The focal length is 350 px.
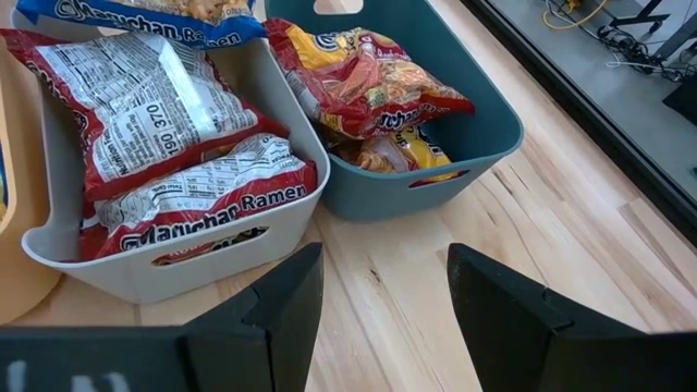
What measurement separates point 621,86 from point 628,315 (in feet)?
9.612

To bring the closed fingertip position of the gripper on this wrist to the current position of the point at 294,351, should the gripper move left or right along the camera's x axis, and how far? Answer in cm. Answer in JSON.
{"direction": "left", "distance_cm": 2.3}

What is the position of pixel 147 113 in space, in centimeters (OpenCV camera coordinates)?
(-11.4, -4.8, 19.6)

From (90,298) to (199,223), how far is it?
100 mm

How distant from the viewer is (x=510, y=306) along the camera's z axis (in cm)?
7.1

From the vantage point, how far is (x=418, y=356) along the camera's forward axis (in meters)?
0.231

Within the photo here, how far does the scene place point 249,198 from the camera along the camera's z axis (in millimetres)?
193

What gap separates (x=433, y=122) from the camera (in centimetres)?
33.2

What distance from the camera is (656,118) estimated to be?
2.364 meters

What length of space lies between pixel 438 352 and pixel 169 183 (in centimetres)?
19.5

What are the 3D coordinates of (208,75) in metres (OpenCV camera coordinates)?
(-0.096, -0.082, 0.233)

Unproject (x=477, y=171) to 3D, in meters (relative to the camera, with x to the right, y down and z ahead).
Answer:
(0.085, -0.020, 0.245)

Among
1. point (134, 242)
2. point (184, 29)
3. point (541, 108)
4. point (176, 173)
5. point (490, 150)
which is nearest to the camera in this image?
point (134, 242)

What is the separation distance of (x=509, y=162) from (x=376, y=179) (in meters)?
0.208

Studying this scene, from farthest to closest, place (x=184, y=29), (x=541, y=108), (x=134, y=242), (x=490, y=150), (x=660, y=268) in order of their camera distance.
1. (x=541, y=108)
2. (x=660, y=268)
3. (x=490, y=150)
4. (x=184, y=29)
5. (x=134, y=242)

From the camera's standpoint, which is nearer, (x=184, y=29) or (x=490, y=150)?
(x=184, y=29)

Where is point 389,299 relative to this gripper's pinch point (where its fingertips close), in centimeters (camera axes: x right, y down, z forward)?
(1.4, 5.1, 14.0)

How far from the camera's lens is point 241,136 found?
0.221m

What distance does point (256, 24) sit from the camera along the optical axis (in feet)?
0.766

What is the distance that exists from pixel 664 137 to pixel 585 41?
1010 millimetres

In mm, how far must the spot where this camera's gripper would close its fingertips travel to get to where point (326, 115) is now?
124

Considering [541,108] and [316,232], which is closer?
[316,232]

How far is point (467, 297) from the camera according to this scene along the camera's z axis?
0.296 feet

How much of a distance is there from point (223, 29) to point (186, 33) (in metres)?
0.025

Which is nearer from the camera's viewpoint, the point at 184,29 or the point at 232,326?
the point at 232,326

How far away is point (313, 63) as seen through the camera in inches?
9.20

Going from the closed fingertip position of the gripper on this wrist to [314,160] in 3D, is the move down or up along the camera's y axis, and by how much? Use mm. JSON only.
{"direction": "up", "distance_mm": 42}
